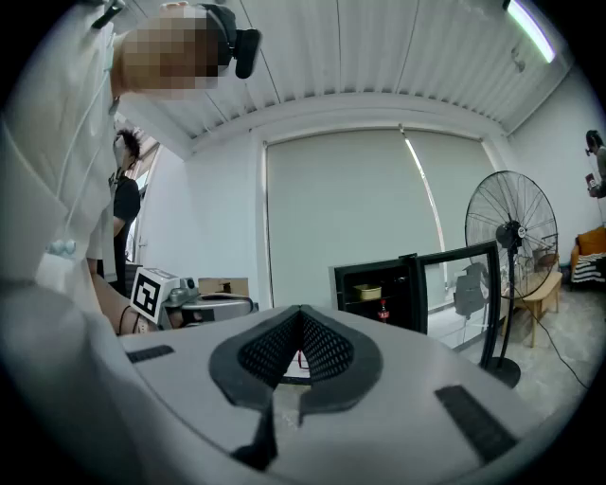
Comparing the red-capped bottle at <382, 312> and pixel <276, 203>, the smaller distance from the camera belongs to the red-capped bottle at <382, 312>.
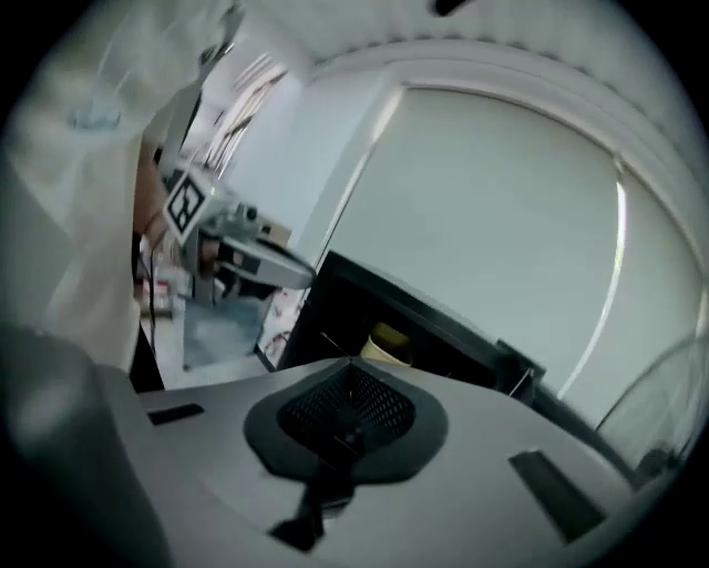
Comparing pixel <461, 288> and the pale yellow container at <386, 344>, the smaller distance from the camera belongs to the pale yellow container at <386, 344>.
